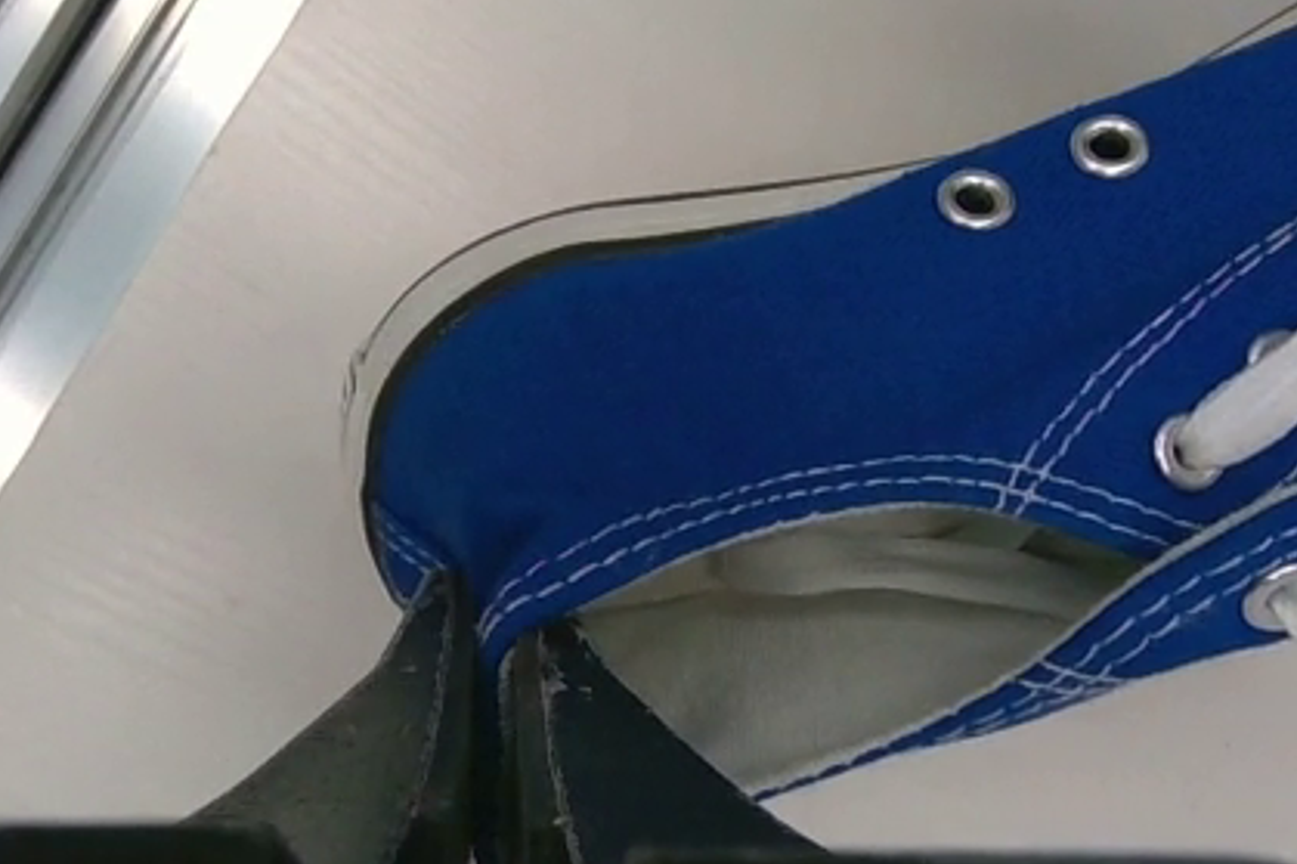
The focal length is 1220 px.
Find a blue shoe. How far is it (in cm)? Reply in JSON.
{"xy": [923, 456], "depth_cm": 14.2}
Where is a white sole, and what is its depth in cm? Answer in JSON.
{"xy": [512, 255], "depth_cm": 15.3}
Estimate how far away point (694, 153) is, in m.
0.29
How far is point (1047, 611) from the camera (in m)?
0.15
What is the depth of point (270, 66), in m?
0.27
